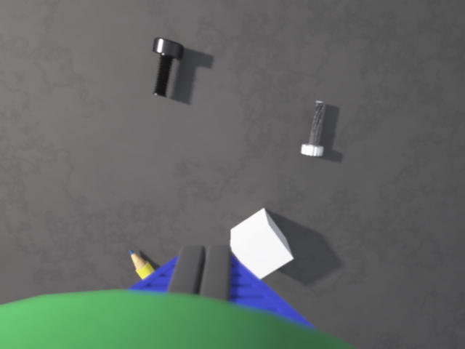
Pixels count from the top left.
Ignoring left-right and up-down, how far ahead of the fingers along the gripper's pointing direction is the surface at (130, 257)? 12.4 centimeters
How far do I need to slide sideways to line up with the cube seen at (260, 244)? right 2.4 centimeters
Gripper aimed at the bolt seen at (314, 133), within 2.9 centimeters? no
What's the left-right and up-down distance between where the gripper is pointing and the bolt seen at (166, 58)? left 3.6 centimeters and up 6.4 centimeters
What is the remaining forward travel for the fingers to reach the bolt seen at (314, 133)? 12.3 centimeters
If you want to line up with the surface at (426, 182), is it a left or a right move? right
What's the lateral misalignment of the surface at (287, 86) relative to the jaws? right 4.2 centimeters
Relative to the gripper, how far over to the left or right is the surface at (130, 257)? left 7.5 centimeters
